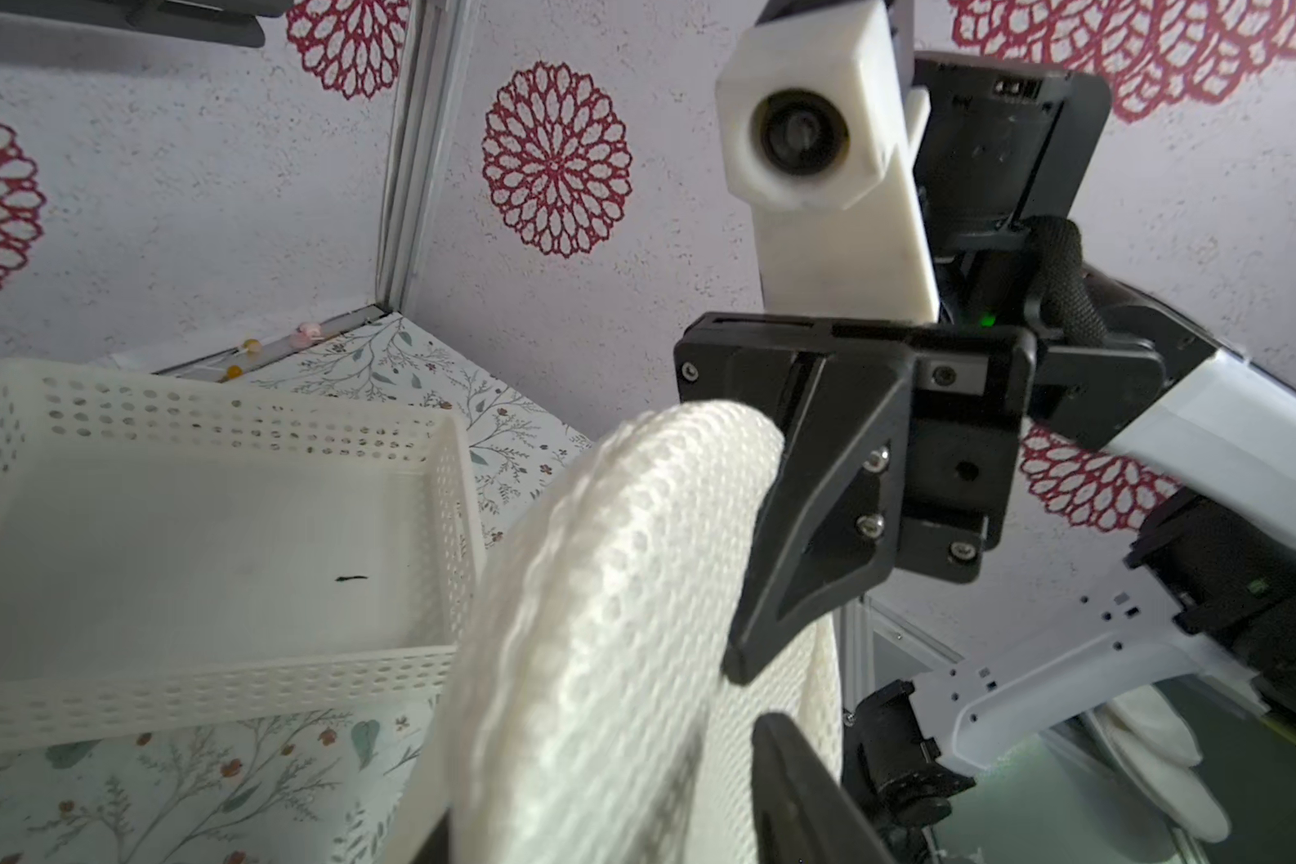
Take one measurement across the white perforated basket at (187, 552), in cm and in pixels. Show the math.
True span ≈ 26.9 cm
Edge pixels: (197, 382), (197, 723)
Apparent span = 723 - 382 = 341 px
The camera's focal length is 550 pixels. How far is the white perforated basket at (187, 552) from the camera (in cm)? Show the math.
Depth = focal length × true span / apparent span = 550 × 26.9 / 341 = 43.4 cm
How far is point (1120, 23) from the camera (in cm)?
47.4
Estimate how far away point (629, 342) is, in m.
0.754
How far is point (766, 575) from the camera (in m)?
0.109
